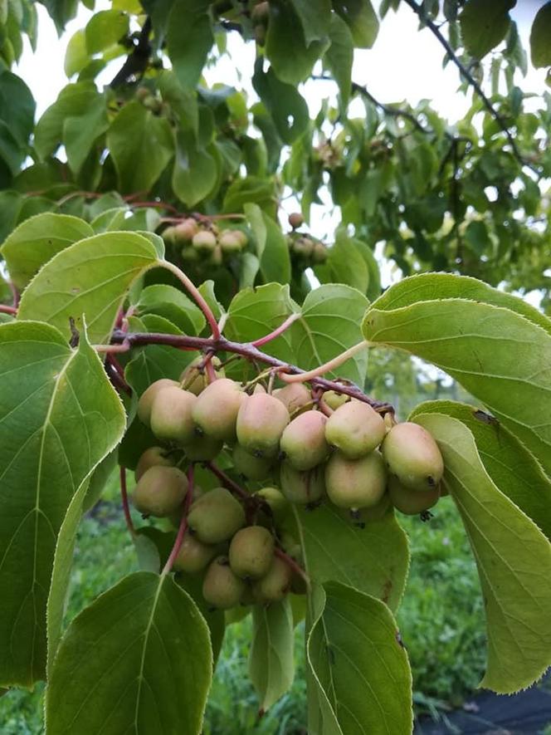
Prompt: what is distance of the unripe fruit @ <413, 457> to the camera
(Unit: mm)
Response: 357 millimeters.

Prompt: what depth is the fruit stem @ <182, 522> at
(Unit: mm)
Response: 423 millimeters.

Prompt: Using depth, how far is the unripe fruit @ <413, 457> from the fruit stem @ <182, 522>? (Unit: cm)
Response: 10.9 centimeters.

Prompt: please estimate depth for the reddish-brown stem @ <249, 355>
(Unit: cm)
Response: 41.6 centimeters.

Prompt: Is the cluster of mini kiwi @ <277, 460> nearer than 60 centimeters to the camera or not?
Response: Yes.

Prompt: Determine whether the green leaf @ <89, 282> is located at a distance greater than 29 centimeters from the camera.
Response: Yes.

